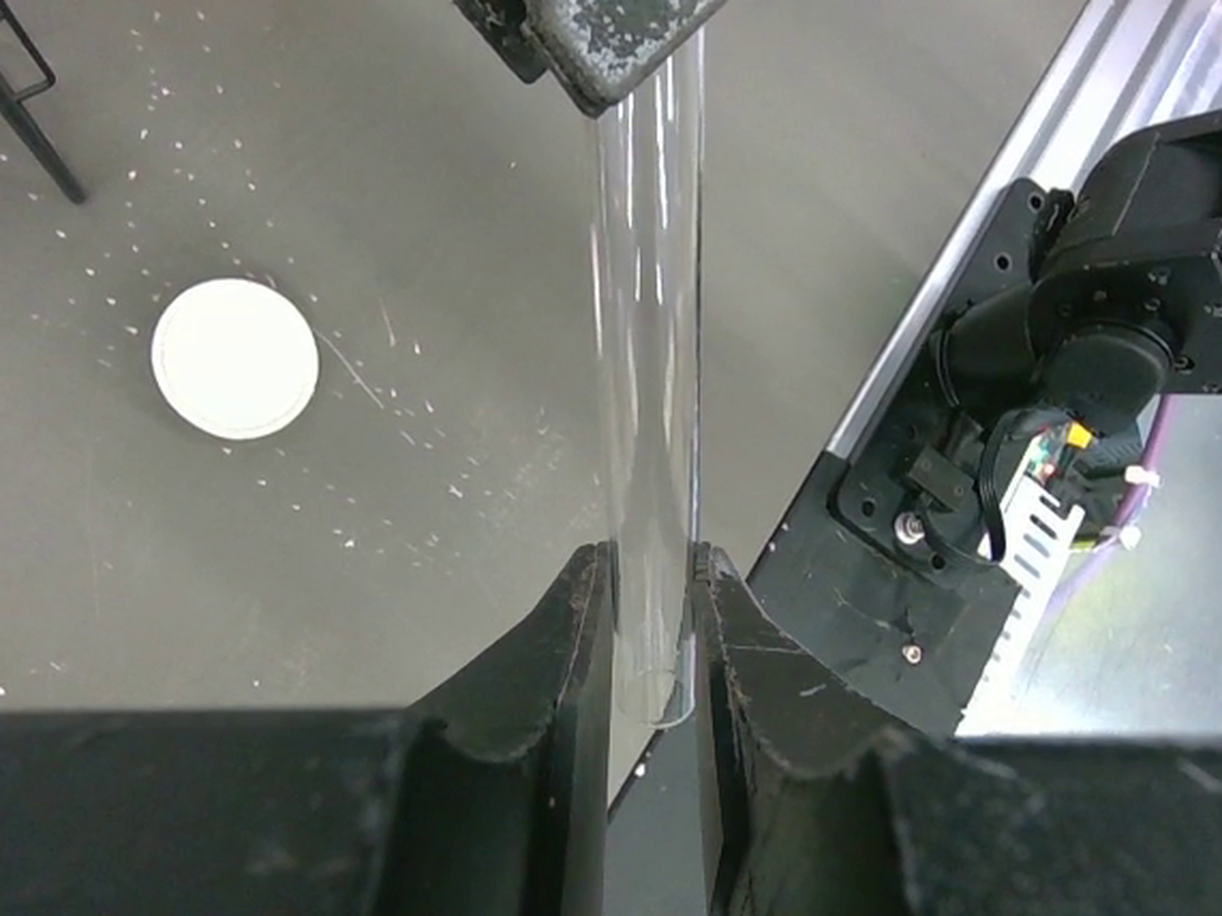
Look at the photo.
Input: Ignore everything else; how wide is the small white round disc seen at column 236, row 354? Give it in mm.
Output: 52 millimeters
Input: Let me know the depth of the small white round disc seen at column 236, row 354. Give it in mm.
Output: 277 millimeters
